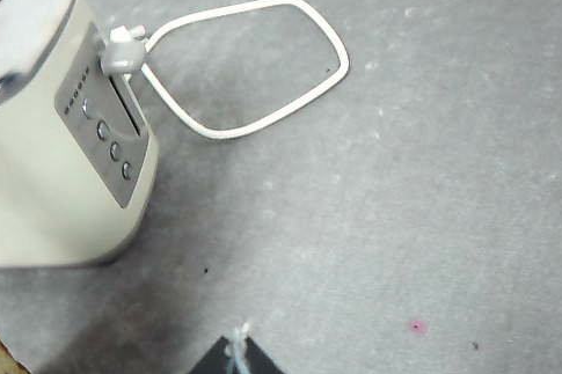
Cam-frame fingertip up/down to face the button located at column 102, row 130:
up
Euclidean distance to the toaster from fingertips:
9.7 in
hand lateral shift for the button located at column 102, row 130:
left by 3.9 in
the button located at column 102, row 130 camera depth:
14.6 in
